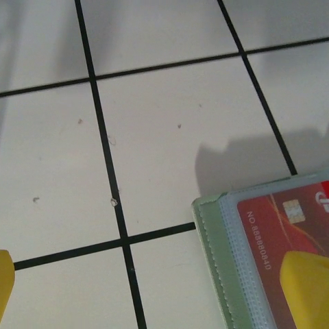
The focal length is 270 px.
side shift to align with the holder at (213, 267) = Right: 3 centimetres
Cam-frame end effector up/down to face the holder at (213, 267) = Down
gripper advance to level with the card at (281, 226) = 3 centimetres
